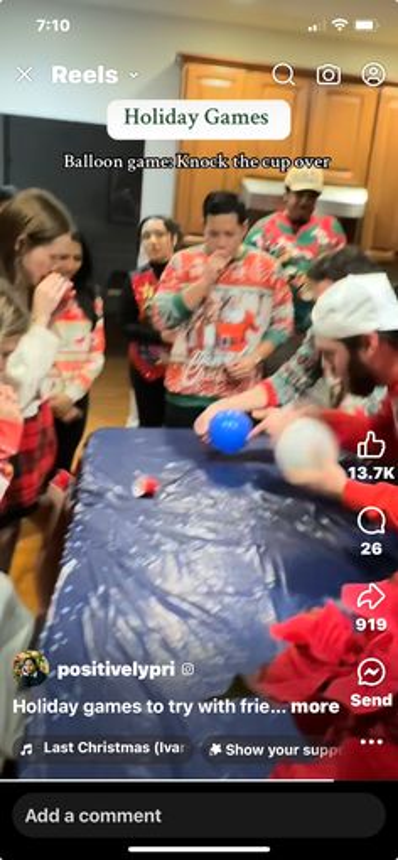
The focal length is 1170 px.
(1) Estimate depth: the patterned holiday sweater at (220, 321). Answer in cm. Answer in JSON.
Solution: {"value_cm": 468.0}
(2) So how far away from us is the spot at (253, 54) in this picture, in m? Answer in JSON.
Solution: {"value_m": 4.212}
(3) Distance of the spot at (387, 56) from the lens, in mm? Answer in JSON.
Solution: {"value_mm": 4212}
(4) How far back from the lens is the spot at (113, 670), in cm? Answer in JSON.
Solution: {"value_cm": 449.2}
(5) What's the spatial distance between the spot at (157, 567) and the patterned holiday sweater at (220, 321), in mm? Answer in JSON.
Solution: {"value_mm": 1150}
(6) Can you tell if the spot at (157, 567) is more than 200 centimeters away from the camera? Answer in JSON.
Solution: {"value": true}
